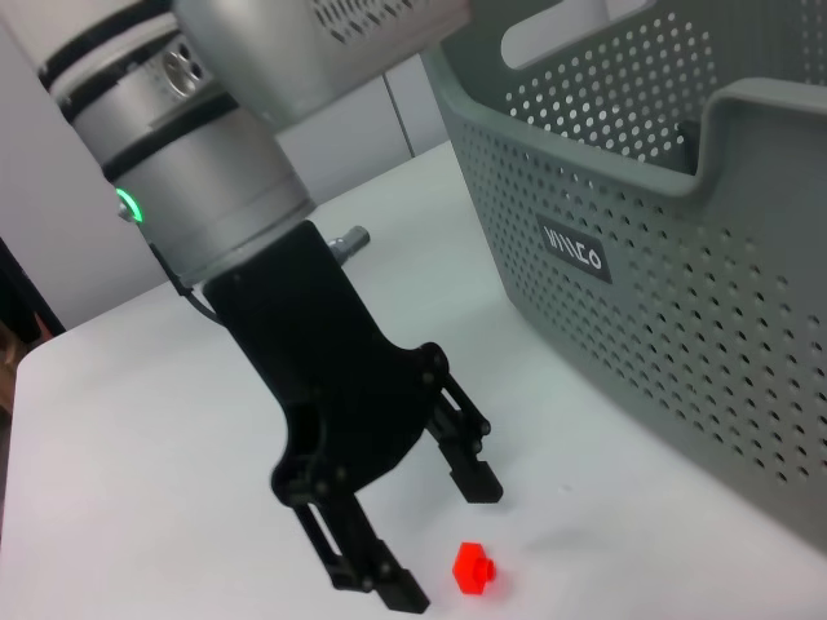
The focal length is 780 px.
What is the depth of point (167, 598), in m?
0.402
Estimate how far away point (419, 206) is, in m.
0.697
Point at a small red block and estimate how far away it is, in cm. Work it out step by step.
Location: (473, 567)
Edge pixels: (472, 594), (478, 543)
Size in pixels = √((478 - 472)² + (594 - 543)²) = 51 px
Physical size ≈ 2.1 cm
Depth = focal length × physical size / size in pixels = 780 × 2.1 / 51 = 32.1 cm
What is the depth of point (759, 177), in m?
0.213
